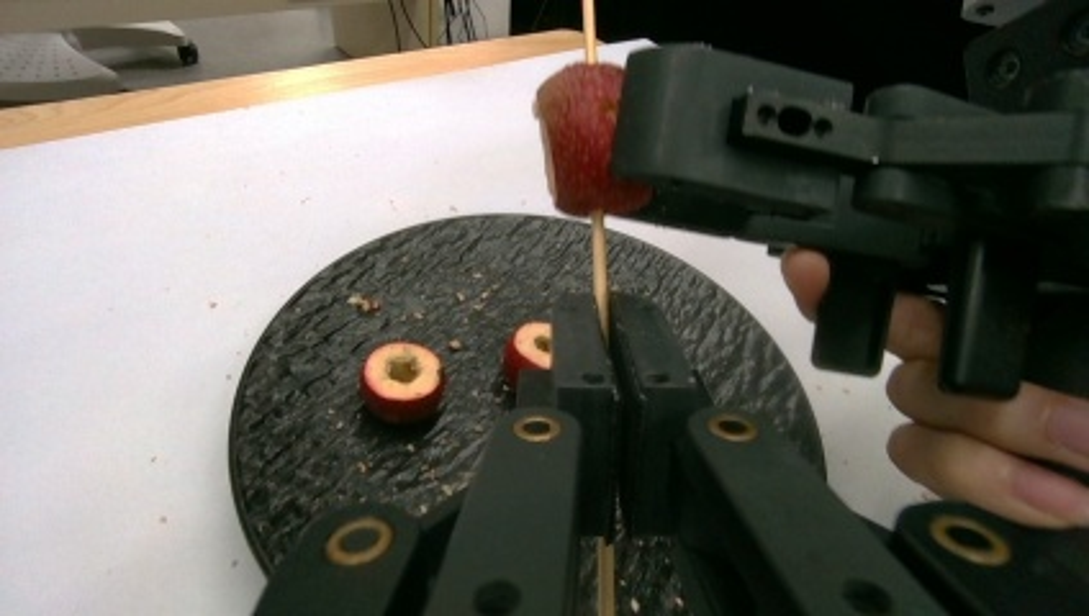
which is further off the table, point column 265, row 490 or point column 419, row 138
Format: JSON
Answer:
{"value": "point column 265, row 490"}
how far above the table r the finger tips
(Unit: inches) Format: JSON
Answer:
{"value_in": 4.0}
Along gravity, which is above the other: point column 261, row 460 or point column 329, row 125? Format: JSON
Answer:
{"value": "point column 261, row 460"}
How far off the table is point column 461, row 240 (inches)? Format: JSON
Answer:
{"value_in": 0.8}
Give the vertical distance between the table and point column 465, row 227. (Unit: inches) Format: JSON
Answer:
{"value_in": 0.8}
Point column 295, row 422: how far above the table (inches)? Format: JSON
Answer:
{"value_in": 0.7}
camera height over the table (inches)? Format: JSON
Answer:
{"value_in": 7.2}
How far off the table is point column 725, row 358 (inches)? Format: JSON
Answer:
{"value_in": 0.7}
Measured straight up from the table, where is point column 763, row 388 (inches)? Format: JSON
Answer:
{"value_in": 0.7}
